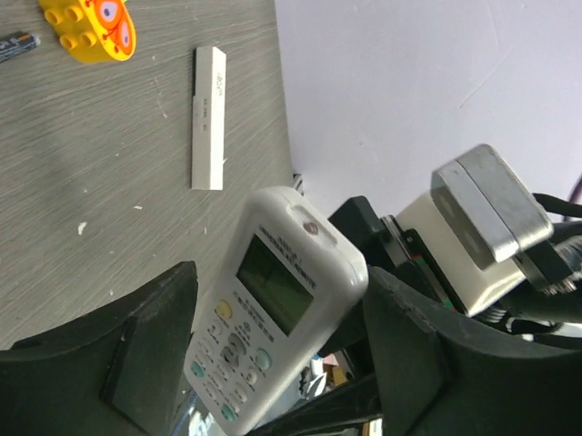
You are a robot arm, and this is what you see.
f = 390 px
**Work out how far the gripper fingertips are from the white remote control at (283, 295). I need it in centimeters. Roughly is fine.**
2 cm

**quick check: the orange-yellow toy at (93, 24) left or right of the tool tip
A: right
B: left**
B: left

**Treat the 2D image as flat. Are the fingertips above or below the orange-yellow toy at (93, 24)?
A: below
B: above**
A: below

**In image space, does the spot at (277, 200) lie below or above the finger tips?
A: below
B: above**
B: above

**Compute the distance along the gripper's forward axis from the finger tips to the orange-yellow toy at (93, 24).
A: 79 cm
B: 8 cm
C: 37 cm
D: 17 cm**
D: 17 cm

